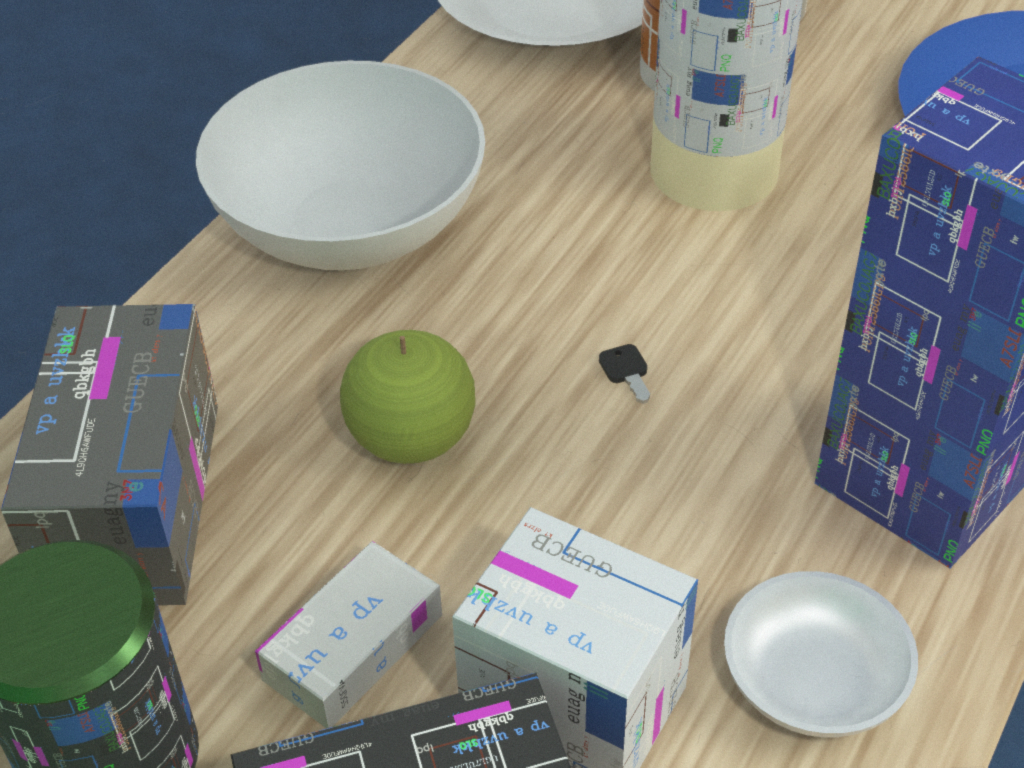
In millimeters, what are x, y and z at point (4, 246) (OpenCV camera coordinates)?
(-630, -171, 1931)

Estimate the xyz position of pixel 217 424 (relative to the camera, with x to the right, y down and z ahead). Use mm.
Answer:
(-150, 21, 794)

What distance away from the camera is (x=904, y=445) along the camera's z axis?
2.286ft

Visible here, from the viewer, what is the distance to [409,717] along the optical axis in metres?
0.59

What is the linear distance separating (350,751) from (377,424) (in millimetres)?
197

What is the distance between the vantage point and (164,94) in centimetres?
214.1

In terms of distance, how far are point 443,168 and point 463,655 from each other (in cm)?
36.0

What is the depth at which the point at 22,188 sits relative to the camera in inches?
79.04

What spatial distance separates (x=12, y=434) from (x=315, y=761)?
1.000ft

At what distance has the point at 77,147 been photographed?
6.772 ft

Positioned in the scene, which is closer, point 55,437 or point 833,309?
point 55,437

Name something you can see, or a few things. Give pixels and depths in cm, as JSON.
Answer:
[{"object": "box", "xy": [349, 634], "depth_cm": 67.5}]

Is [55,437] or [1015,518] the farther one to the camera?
[1015,518]

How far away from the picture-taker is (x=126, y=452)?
2.244 feet

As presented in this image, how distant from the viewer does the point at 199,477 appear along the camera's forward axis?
0.75 m

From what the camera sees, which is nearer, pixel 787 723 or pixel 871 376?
pixel 787 723

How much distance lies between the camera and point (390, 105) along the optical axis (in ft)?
3.02

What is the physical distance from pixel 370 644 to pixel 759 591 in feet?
0.57
